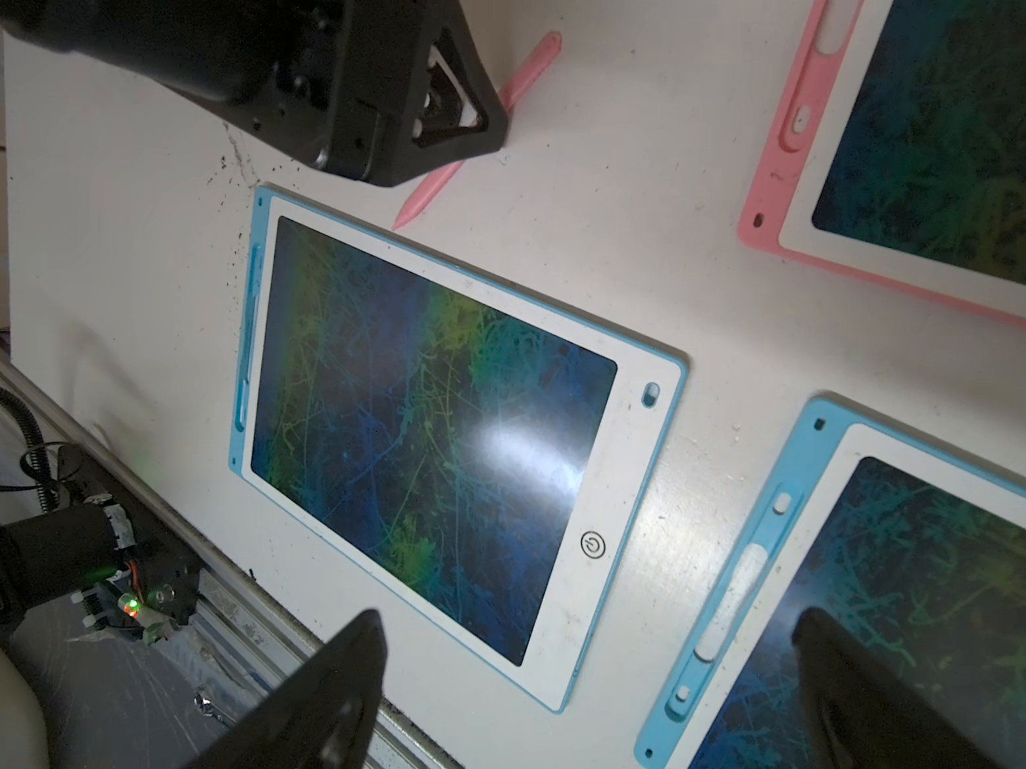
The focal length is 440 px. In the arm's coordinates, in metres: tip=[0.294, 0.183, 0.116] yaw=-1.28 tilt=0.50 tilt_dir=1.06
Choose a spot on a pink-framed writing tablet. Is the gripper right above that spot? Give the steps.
Pink-framed writing tablet: pixel (769, 178)
Where the gripper would land: (669, 483)
Error right in the picture ≈ 0.034 m
Error up in the picture ≈ 0.117 m
Picture right, in the arm's axes = (cos(yaw), sin(yaw)) = (cos(-1.28), sin(-1.28)) = (0.287, -0.958)
Picture up, in the arm's axes = (-sin(yaw), cos(yaw)) = (0.958, 0.287)
Move = error right × picture right + error up × picture up = 0.034 × (0.287, -0.958) + 0.117 × (0.958, 0.287) = (0.122, 0.001) m
Target = tip + move = (0.294, 0.183) + (0.122, 0.001) = (0.416, 0.184) m
Distance to move = √(0.122² + 0.001²) = 0.122 m
Lined up (within 0.02 m)? 0.122 ≥ 0.02, so no
